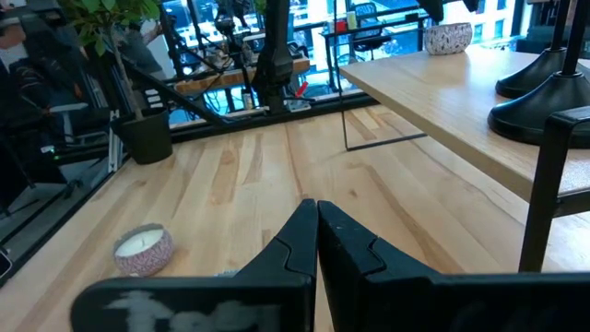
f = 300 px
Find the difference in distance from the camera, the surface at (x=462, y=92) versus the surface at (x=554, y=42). 4.4 centimeters
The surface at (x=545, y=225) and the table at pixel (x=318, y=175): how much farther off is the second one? 34.9 centimeters
